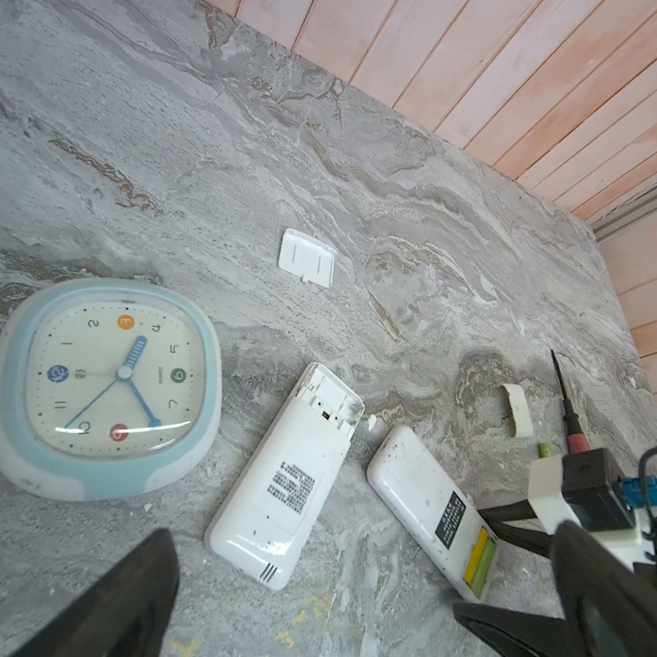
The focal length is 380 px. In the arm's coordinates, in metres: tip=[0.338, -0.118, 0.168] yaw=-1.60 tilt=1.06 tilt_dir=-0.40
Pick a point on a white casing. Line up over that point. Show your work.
White casing: at (259, 531)
Spot straight below the gripper: (208, 549)
Gap right in the image ≈ 0.026 m
Gap up in the image ≈ 0.009 m
Image right, in the arm's axes = (cos(yaw), sin(yaw)) = (cos(-1.60), sin(-1.60)) = (-0.029, -1.000)
Image up, in the arm's axes = (-sin(yaw), cos(yaw)) = (1.000, -0.029)
Move = gap right × image right + gap up × image up = 0.026 × (-0.029, -1.000) + 0.009 × (1.000, -0.029) = (0.008, -0.026) m
Target = tip + move = (0.338, -0.118) + (0.008, -0.026) = (0.346, -0.144) m
Length of the move = √(0.008² + (-0.026)²) = 0.027 m
Lined up before the move (within 0.02 m)? 0.027 ≥ 0.02, so no
